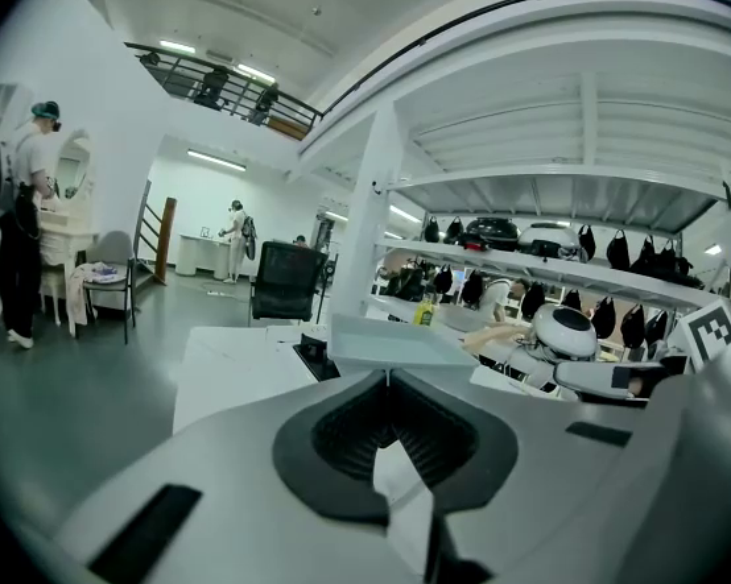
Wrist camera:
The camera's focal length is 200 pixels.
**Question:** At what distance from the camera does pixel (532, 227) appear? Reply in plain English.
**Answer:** From the lens, pixel (532, 227) is about 75 centimetres away.

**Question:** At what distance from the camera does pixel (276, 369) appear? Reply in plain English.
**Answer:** From the lens, pixel (276, 369) is about 32 centimetres away.

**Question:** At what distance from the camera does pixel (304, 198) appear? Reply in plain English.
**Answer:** From the lens, pixel (304, 198) is about 442 centimetres away.

